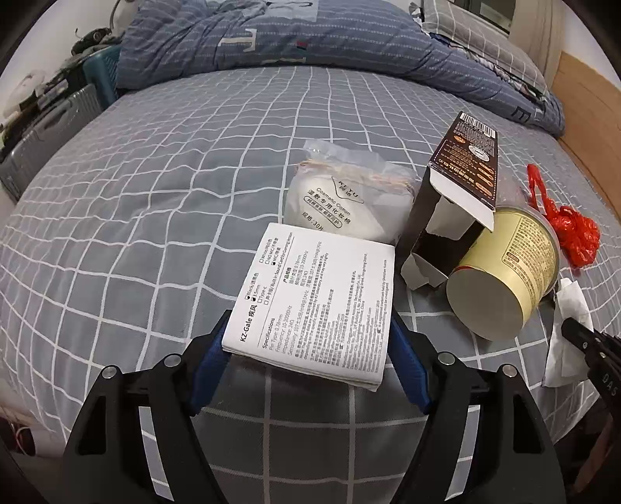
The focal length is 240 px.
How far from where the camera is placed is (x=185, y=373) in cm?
6.7

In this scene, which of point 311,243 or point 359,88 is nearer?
point 311,243

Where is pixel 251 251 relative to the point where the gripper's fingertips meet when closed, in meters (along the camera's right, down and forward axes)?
(-0.041, -0.038, 0.039)

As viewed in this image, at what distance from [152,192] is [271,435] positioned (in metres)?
0.244

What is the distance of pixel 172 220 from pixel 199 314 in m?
0.099

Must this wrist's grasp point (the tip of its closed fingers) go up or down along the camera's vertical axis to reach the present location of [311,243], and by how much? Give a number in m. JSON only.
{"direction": "up", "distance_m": 0.041}

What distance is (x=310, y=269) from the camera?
0.111 m

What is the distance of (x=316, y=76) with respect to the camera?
0.519m

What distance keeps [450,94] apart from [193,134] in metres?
0.834

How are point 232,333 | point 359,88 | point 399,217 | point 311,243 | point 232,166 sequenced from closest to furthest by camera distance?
1. point 232,333
2. point 311,243
3. point 399,217
4. point 232,166
5. point 359,88

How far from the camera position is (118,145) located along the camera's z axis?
0.291 meters

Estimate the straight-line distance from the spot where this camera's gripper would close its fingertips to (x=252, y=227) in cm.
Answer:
8.8

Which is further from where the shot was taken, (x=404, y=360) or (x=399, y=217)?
(x=399, y=217)

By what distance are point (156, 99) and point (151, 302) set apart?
24.95 inches

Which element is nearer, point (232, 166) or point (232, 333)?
point (232, 333)

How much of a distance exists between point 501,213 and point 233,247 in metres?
0.196

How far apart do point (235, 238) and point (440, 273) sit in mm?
148

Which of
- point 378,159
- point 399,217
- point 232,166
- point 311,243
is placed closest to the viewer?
point 311,243

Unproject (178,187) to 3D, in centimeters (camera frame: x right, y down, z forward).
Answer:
(-13.2, -6.8, 21.2)

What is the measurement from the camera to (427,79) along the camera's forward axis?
0.567m

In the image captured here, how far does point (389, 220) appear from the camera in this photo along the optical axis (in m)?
0.171

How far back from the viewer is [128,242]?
0.171 m

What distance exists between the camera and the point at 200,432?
0.313 ft

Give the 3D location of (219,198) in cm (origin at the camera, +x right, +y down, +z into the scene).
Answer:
(-8.1, -5.1, 20.5)

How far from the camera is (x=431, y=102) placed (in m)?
0.477

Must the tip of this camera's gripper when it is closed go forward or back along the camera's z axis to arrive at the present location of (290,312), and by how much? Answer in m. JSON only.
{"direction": "back", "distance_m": 0.031}

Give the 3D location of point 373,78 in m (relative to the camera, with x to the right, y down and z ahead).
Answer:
(0.193, -0.517, 0.544)
